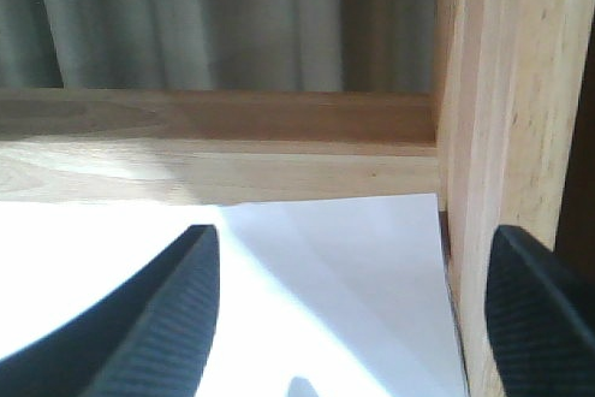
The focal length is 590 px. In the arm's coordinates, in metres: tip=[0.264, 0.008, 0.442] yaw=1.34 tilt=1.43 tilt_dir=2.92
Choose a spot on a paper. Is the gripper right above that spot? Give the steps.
Paper: at (333, 320)
Spot straight below the gripper: below the image
Error right in the image: about -0.012 m
Error up in the image: about 0.093 m
Image right, in the arm's axes = (cos(yaw), sin(yaw)) = (cos(1.34), sin(1.34)) = (0.229, 0.973)
Image up, in the arm's axes = (-sin(yaw), cos(yaw)) = (-0.973, 0.229)
Move = error right * image right + error up * image up = -0.012 * (0.229, 0.973) + 0.093 * (-0.973, 0.229) = (-0.093, 0.010) m
Goal = tip + move = (0.264, 0.008) + (-0.093, 0.010) = (0.171, 0.018) m
Length of the move = sqrt((-0.093)^2 + 0.010^2) = 0.094 m
Lined up (within 0.02 m)? 0.094 >= 0.02, so no
